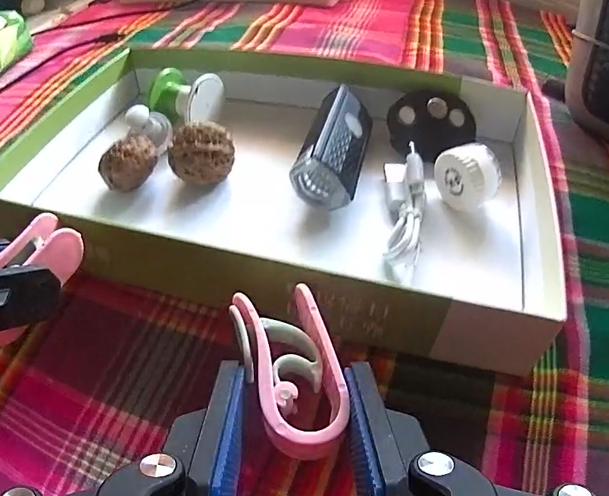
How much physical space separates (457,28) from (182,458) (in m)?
0.41

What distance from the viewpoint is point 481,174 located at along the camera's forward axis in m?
0.18

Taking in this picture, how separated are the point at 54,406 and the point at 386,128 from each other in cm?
20.7

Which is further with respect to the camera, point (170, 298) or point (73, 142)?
point (73, 142)

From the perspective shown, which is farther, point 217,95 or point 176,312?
point 217,95

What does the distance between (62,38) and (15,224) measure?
32.0cm

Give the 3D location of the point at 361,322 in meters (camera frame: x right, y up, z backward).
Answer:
(0.019, -0.024, -0.149)

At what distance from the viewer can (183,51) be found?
25.4cm

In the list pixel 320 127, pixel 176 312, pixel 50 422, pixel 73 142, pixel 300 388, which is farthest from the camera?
pixel 73 142

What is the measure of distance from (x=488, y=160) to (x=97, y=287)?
173 mm

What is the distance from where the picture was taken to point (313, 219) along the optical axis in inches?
7.88

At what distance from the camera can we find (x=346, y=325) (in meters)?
0.15

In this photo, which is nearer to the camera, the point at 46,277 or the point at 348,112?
the point at 46,277

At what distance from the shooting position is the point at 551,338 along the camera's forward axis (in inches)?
5.07

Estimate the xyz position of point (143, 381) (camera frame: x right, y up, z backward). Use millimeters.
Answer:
(-56, -46, -151)

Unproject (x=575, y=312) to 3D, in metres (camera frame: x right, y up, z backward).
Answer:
(0.110, -0.025, -0.166)

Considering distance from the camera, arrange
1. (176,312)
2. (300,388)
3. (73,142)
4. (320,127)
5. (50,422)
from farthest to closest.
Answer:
(73,142) → (320,127) → (176,312) → (50,422) → (300,388)

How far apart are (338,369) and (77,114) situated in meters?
0.21

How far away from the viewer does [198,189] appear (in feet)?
0.71

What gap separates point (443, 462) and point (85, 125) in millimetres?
247

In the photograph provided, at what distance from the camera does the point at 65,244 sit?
0.455 feet

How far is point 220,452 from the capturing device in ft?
0.27

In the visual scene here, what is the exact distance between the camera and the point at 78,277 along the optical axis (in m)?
0.18
